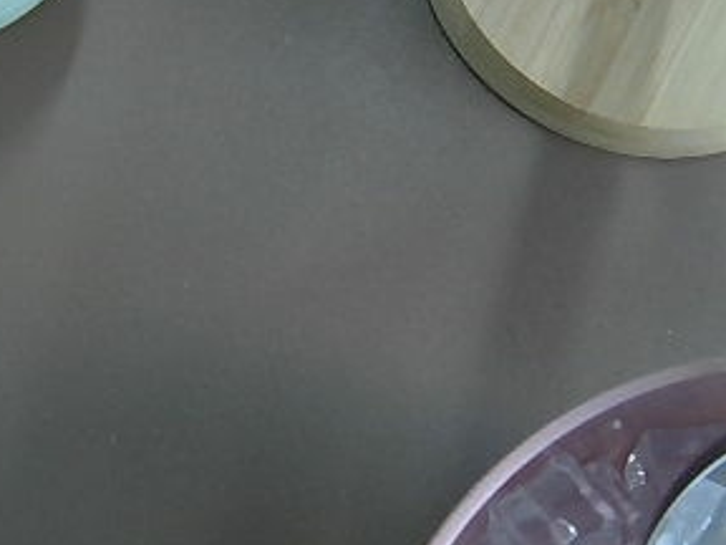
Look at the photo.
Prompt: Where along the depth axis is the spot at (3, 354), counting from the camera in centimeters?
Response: 33.4

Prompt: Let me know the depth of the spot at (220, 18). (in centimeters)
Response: 37.4

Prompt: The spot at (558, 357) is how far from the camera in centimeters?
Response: 35.9

